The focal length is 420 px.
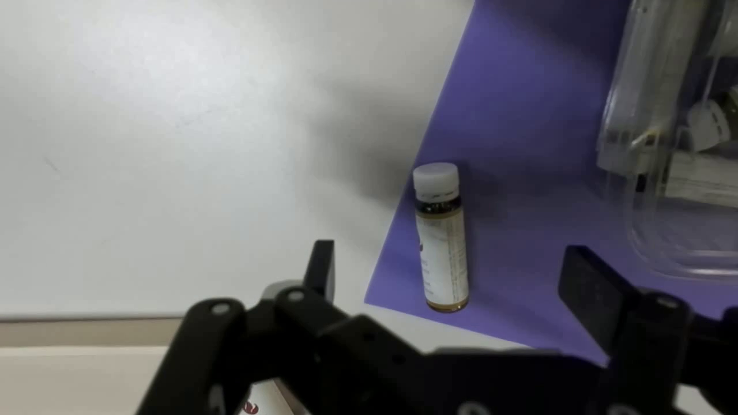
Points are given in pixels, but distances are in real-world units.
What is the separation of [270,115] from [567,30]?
14.5 centimetres

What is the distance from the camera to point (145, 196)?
0.22 metres

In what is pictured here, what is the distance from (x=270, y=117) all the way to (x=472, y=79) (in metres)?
0.10

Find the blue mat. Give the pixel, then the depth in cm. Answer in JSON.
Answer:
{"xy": [519, 132], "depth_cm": 21.2}

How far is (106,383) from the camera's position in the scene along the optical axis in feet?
0.88

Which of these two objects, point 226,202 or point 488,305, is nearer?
point 226,202

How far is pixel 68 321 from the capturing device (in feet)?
0.82

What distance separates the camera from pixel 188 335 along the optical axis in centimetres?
9.8

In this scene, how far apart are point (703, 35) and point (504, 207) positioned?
0.11 m

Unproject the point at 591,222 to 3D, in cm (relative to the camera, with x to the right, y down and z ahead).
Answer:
(12.1, 0.7, 23.2)

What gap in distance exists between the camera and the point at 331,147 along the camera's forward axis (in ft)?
0.70

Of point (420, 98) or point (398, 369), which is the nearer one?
point (398, 369)

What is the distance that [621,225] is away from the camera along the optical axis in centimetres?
23.3

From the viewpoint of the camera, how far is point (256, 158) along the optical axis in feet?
0.71

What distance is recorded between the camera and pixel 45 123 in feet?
0.68

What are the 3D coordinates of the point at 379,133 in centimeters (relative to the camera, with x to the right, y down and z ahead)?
(0.4, -3.8, 21.2)

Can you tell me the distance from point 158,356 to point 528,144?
0.816 ft

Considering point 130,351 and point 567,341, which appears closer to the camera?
point 130,351
